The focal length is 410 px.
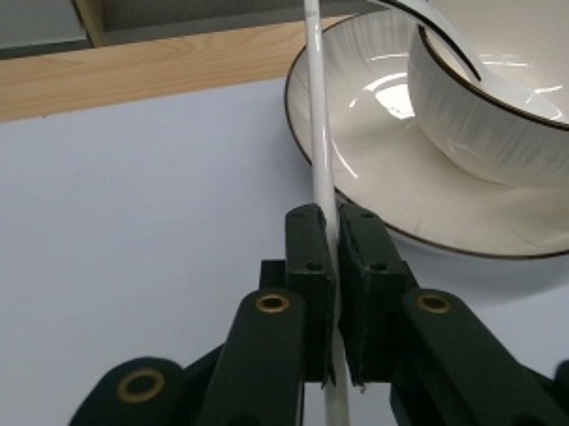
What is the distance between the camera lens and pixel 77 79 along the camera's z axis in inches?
11.46

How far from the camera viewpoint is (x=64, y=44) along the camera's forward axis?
3.932 feet

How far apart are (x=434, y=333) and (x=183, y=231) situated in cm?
15.1

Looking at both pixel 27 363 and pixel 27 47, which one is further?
pixel 27 47

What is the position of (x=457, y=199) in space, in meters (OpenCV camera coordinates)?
(0.085, -0.006, 0.199)

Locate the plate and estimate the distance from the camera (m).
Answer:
(378, 173), 0.207 m

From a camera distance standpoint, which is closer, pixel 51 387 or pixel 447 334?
pixel 447 334

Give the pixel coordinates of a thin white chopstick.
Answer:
(320, 113)

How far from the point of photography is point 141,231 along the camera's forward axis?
0.641 ft

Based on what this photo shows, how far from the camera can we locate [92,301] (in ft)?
0.574

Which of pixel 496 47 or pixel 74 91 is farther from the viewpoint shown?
pixel 74 91

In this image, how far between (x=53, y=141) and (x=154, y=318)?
12.6 centimetres

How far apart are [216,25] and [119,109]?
1.269 meters

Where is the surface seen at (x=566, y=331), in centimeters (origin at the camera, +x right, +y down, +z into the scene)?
(12.0, 5.0, 17.1)

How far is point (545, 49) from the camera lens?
20.1cm

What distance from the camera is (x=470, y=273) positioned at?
18.6cm

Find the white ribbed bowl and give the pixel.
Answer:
[547,94]

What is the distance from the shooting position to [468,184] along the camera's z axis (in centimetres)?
20.4

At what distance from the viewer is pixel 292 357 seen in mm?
59

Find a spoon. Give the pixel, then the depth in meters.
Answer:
[425,23], 0.164 meters

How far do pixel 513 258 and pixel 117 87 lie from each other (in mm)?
266
